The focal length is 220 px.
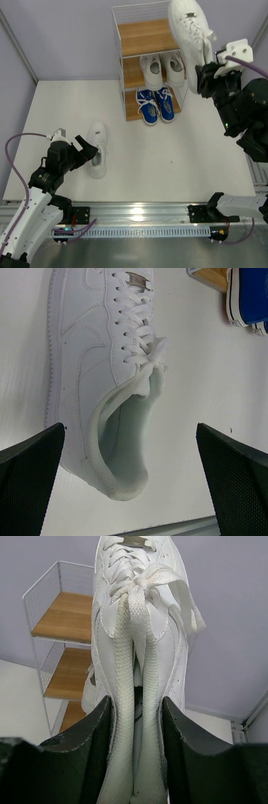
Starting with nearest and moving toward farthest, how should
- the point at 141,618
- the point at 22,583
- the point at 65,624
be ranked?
the point at 141,618, the point at 65,624, the point at 22,583

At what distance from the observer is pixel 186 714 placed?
825 mm

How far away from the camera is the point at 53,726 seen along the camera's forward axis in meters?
0.716

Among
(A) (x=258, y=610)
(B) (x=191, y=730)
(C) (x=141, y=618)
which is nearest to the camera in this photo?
(B) (x=191, y=730)

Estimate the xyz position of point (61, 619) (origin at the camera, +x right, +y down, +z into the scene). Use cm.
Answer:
(-14.2, -9.9, 43.3)

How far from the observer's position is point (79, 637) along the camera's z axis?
39.9cm

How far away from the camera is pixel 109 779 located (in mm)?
104

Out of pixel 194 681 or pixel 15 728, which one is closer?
pixel 15 728

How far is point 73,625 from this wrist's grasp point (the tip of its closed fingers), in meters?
0.316

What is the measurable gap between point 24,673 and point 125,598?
0.856 m

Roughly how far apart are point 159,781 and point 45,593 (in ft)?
1.551

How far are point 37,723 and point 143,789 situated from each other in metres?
0.693

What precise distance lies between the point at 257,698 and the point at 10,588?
920mm

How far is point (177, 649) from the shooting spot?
5.55 inches

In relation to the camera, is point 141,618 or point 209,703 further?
point 209,703

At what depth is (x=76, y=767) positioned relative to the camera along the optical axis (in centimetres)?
5.3

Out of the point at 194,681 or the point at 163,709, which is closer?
the point at 163,709

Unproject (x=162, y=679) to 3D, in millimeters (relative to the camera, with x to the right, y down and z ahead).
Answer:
(17, 6, 131)

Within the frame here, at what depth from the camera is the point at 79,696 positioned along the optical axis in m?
0.510

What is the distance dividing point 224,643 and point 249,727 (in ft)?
1.255

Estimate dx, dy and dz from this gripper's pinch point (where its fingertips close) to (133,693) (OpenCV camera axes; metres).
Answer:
(-0.002, -0.004, -0.023)

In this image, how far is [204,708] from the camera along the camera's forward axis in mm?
865

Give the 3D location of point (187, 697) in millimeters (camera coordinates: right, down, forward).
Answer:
(211, 109, 858)

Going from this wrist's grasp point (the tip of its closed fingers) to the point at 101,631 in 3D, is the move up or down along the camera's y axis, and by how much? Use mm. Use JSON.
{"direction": "up", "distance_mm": 41}

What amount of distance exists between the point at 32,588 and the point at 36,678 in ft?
1.698

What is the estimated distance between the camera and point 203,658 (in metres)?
0.718

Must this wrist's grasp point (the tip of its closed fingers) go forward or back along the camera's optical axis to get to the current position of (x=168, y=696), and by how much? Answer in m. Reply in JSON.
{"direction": "back", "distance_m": 0.020}
